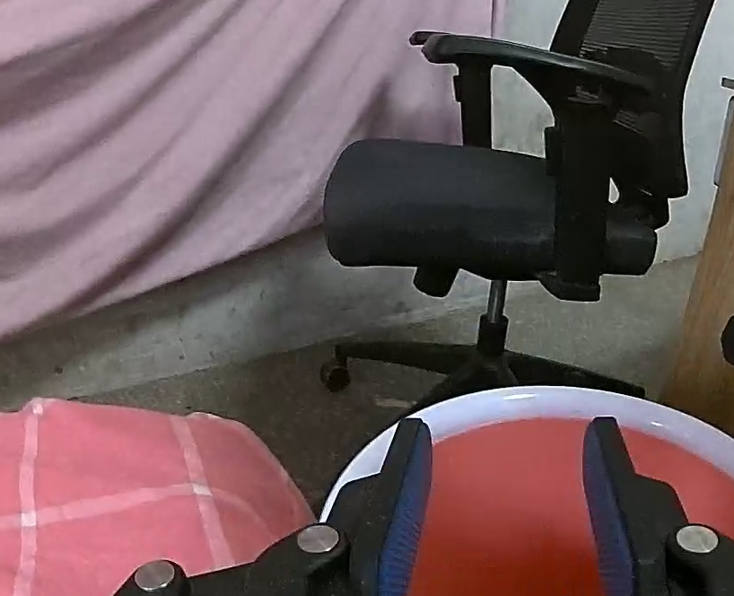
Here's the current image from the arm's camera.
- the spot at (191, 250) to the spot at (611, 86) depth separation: 0.569 m
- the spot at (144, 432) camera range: 0.317 m
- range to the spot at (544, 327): 1.359 m
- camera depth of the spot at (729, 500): 0.275 m
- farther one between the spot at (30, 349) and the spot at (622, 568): the spot at (30, 349)
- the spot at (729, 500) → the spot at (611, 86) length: 0.383 m
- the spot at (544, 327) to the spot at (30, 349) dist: 1.228 m
